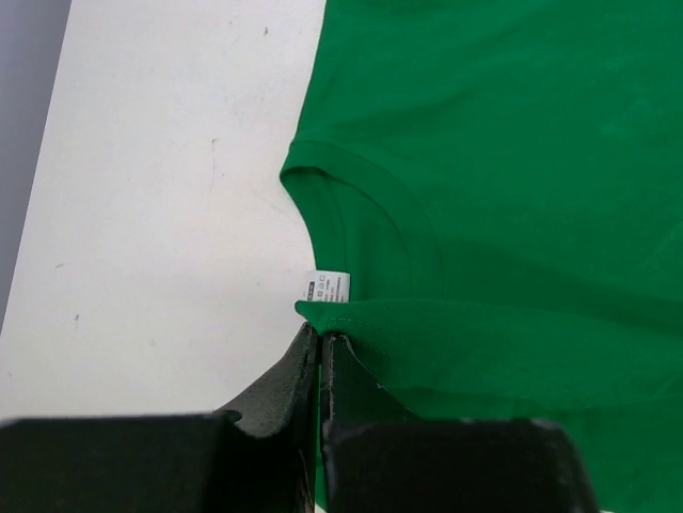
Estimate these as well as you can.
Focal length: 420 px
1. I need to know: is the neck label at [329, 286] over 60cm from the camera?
no
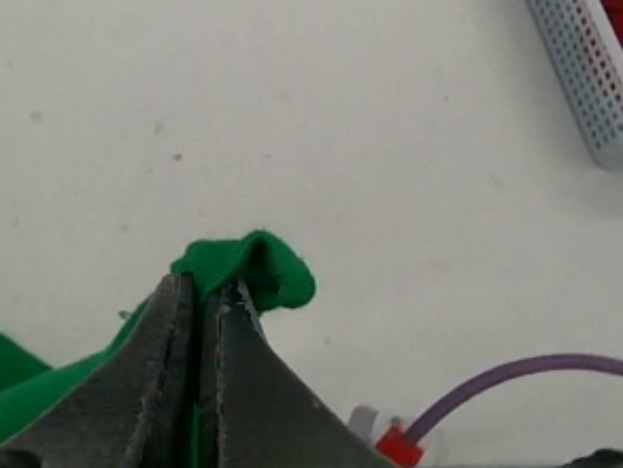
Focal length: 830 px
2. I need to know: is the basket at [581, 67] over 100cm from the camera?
no
